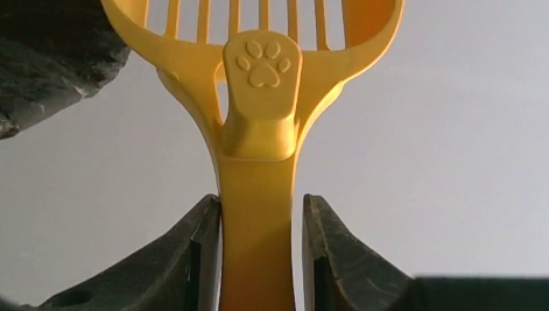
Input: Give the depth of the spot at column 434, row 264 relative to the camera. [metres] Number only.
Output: 0.604
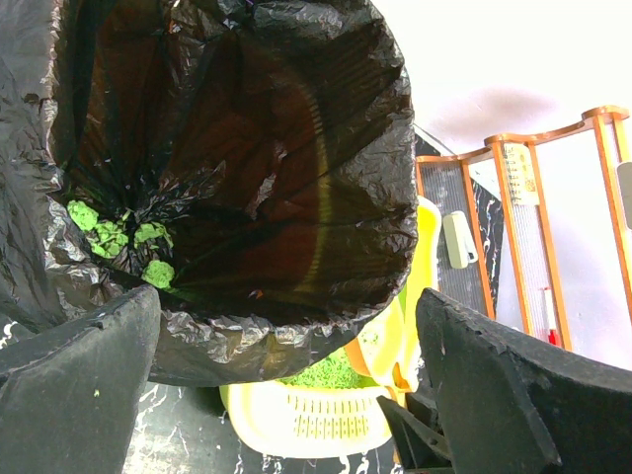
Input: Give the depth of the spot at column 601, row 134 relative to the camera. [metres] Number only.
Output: 0.651
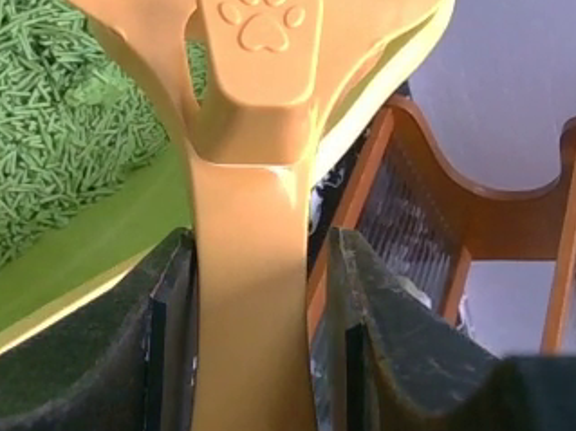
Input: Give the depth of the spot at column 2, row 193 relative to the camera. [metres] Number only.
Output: 0.308
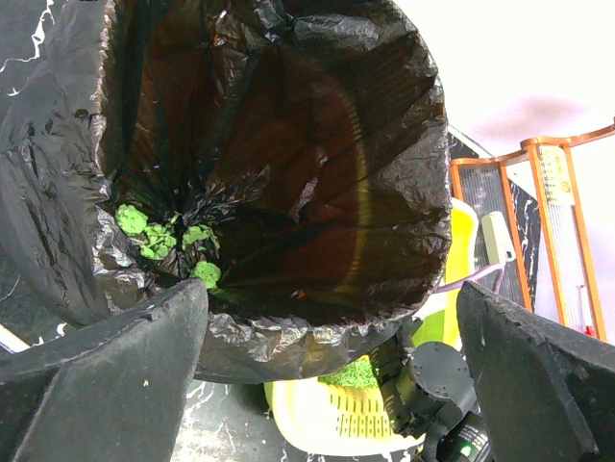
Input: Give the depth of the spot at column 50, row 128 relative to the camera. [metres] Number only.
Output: 0.203
